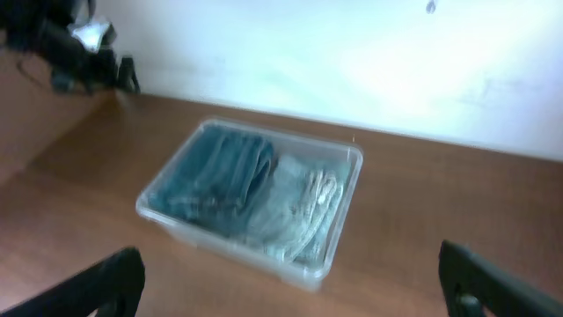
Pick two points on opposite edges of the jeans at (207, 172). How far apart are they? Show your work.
Physical size: about 19.1 cm
Opposite edges: (179, 160), (258, 195)
Size in pixels = sqrt((258 - 179)^2 + (195 - 160)^2) = 86 px
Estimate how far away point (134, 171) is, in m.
0.808
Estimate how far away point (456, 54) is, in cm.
59.0
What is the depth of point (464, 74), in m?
0.613
